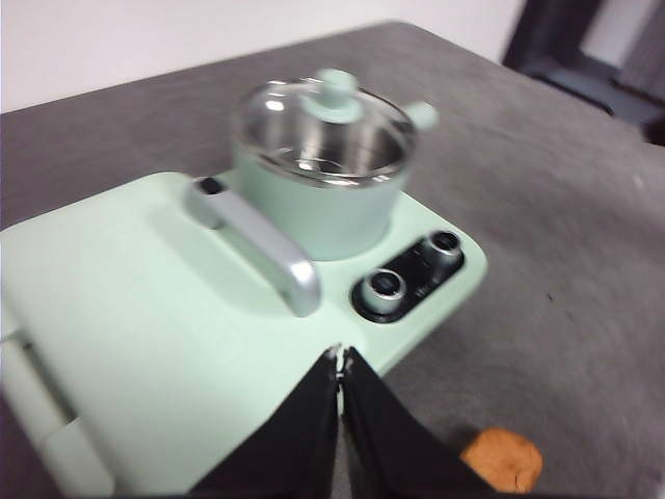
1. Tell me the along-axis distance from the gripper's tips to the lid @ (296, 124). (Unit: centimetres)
37.2 centimetres
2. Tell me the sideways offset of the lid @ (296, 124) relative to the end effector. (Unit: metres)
Left: 0.044 metres
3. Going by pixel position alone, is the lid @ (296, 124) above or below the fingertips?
Above
